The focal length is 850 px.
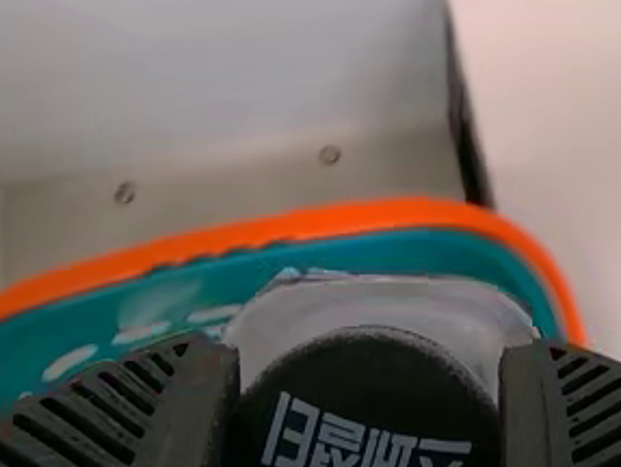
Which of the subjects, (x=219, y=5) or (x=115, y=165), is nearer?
(x=219, y=5)

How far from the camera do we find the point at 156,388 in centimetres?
11.4

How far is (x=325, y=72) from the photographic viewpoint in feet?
1.706

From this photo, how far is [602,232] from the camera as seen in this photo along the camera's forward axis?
0.380m

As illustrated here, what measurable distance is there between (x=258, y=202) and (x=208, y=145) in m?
0.050

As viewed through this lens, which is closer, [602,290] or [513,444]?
[513,444]

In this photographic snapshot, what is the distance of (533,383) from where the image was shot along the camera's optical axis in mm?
108

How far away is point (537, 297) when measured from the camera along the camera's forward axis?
12.41 inches

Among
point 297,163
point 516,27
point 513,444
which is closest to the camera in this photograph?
point 513,444

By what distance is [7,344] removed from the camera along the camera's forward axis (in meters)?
0.371

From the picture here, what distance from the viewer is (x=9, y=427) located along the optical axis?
101mm

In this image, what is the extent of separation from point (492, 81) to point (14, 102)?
10.94 inches

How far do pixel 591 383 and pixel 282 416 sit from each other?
0.134 ft

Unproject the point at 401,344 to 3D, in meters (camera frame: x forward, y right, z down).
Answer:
(0.112, 0.012, 0.015)

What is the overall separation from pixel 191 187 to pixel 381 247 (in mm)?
254

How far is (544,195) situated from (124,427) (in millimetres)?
317

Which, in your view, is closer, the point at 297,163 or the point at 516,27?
the point at 516,27

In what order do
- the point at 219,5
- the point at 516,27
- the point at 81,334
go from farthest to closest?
the point at 219,5 > the point at 516,27 > the point at 81,334

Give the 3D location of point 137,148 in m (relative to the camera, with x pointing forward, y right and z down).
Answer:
(0.573, -0.110, -0.055)

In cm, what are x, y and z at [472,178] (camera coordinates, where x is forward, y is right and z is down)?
(46.8, 9.1, -3.1)

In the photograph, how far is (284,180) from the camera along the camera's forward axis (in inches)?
22.72

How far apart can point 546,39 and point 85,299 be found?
0.828 feet

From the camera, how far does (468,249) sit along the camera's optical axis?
34.5cm
